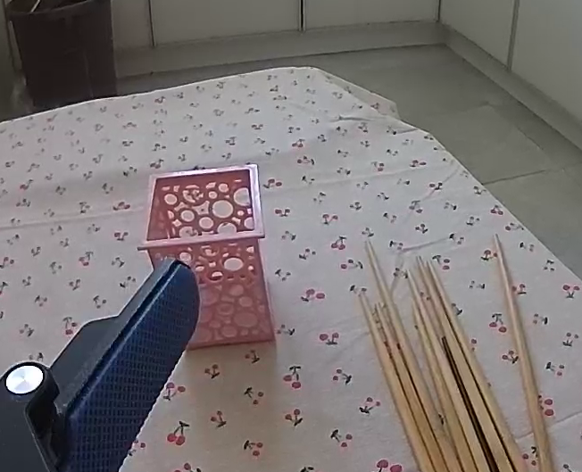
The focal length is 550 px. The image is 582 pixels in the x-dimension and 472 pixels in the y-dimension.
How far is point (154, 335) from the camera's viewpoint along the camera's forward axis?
0.104m

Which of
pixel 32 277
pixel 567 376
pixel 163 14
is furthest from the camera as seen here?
pixel 163 14

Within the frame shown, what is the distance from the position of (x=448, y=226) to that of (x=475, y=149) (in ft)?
2.134

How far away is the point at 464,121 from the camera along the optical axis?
1.153 meters

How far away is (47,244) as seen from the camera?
481mm

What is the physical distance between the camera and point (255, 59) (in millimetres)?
1433

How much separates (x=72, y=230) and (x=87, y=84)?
729 millimetres

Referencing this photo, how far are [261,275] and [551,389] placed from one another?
0.664 ft

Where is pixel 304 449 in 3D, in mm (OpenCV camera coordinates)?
(2, 131, 321)

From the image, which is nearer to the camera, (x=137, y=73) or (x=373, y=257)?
(x=373, y=257)

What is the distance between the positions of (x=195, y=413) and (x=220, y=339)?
60mm

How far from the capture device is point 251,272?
34.7cm

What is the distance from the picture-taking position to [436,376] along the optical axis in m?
0.349

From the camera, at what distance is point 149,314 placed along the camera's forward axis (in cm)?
10.3

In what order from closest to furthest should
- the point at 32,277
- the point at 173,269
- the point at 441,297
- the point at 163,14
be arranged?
1. the point at 173,269
2. the point at 441,297
3. the point at 32,277
4. the point at 163,14

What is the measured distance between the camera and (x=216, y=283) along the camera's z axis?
349 mm

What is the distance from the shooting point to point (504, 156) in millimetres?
1032

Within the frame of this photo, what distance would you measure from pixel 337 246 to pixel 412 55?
3.771 ft

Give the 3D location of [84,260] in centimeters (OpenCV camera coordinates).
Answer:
(-18.3, 2.8, 46.4)

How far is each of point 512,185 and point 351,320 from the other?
684mm

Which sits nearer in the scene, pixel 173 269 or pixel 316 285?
pixel 173 269

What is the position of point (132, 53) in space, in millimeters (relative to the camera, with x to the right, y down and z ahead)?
(-432, -450, 1351)

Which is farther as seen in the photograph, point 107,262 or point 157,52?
point 157,52
